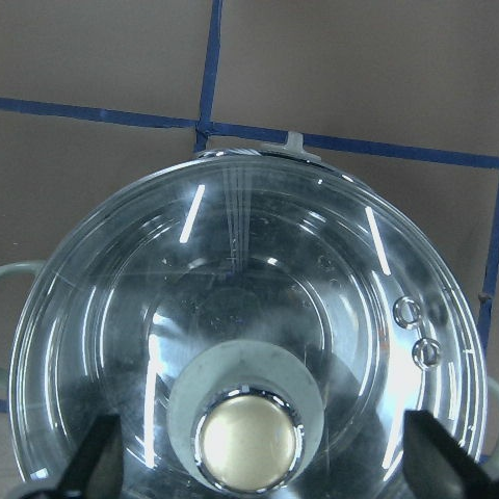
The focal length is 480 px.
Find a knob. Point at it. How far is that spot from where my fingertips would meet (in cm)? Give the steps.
Where the fingertips would meet: pixel (260, 427), depth: about 16.0 cm
Knob: pixel (247, 442), depth: about 18.7 cm
Forward = object depth - fingertip depth = 18.7 - 16.0 = 2.7 cm
Right of the fingertips: about -0.3 cm
Down from the fingertips: about 1.6 cm
Distance = sqrt(forward^2 + right^2 + down^2) = sqrt(2.7^2 + (-0.3)^2 + 1.6^2) = 3.2 cm
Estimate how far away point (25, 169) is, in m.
0.38
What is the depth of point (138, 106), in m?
0.38
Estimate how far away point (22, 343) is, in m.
0.24
